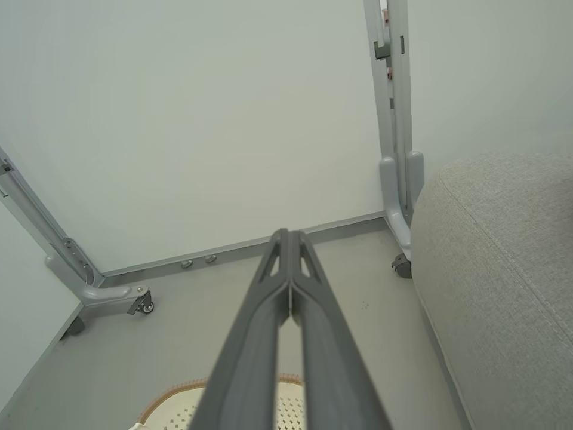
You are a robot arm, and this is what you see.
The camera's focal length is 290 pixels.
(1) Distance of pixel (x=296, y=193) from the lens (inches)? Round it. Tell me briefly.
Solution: The camera is 30 in from pixel (x=296, y=193).
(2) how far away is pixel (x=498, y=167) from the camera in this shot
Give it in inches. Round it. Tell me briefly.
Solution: It's about 14 in away.
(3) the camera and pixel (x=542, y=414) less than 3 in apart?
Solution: nope
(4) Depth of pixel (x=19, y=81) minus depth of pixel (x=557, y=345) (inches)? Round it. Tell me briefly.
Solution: Roughly 16 in.
